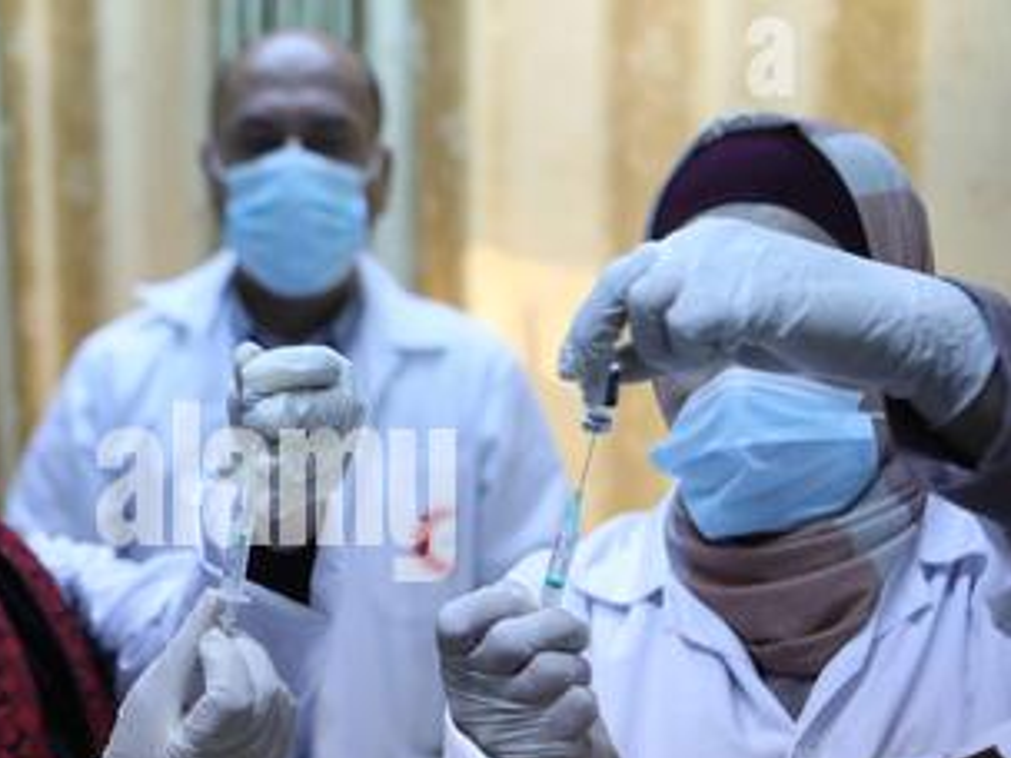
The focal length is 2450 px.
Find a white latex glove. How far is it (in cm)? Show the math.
Position in the image: (783, 317)
Edges: (590, 297), (992, 344)
Apparent size = sqrt((992 - 590)**2 + (344 - 297)**2) = 405 px
Physical size ~ 23.1 cm
Distance from the camera = focal length * physical size / apparent size = 2450 * 23.1 / 405 = 139.7 cm
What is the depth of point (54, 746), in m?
1.60
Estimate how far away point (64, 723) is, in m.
1.62
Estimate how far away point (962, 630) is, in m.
1.55
